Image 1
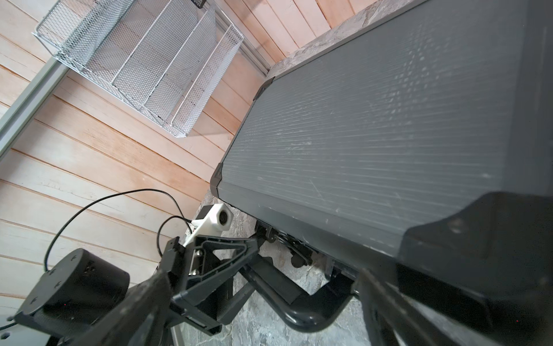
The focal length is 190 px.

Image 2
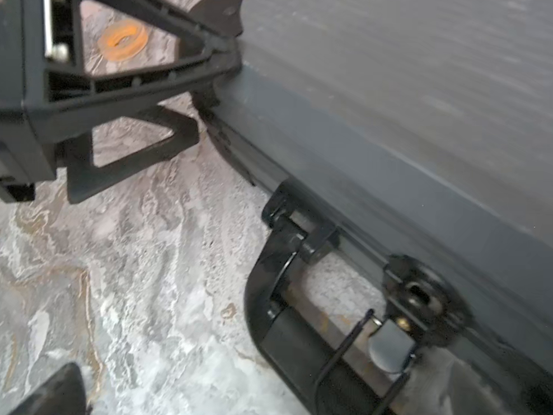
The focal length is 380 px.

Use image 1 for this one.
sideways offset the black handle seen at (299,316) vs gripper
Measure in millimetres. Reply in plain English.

About 24 millimetres to the right, I think.

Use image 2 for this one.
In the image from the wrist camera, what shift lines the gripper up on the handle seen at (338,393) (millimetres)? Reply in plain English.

Correction is 27 millimetres to the right and 60 millimetres down.

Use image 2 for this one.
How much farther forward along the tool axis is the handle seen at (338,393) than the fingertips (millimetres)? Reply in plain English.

About 40 millimetres.

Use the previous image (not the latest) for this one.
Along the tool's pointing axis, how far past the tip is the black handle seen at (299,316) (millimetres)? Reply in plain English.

Close to 18 millimetres.

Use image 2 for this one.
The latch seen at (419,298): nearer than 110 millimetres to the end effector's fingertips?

yes

